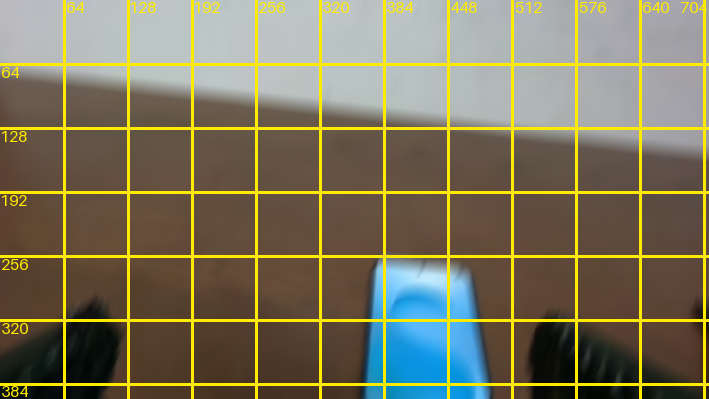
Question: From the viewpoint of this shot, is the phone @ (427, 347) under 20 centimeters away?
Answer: No

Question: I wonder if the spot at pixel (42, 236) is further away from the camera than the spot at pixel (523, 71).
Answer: No

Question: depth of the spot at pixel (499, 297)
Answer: That's 35.3 centimeters.

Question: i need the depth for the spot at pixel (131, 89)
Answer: The depth is 60.6 centimeters.

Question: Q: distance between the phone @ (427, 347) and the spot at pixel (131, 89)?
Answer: My estimate is 53.6 centimeters.

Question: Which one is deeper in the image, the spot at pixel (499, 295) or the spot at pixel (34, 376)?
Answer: The spot at pixel (499, 295) is further away.

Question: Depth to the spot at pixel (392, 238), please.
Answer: About 39.7 centimeters.

